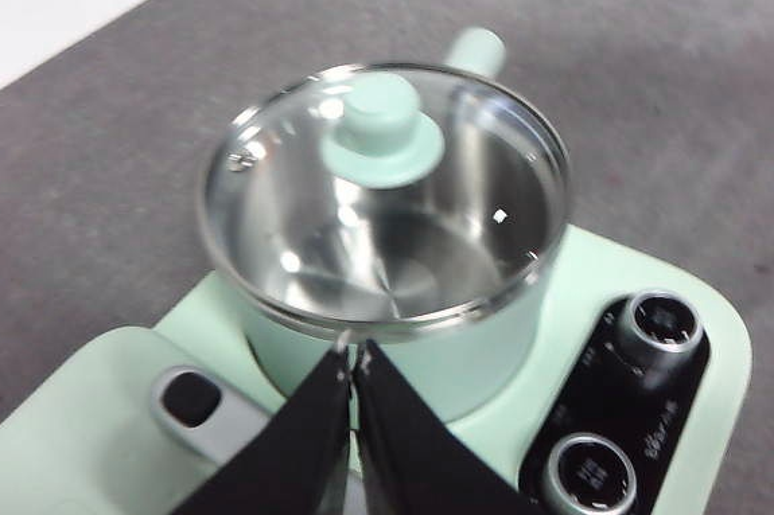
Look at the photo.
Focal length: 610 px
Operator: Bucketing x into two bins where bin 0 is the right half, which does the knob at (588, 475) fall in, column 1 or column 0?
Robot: column 0
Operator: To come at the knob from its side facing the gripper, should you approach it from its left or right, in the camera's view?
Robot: left
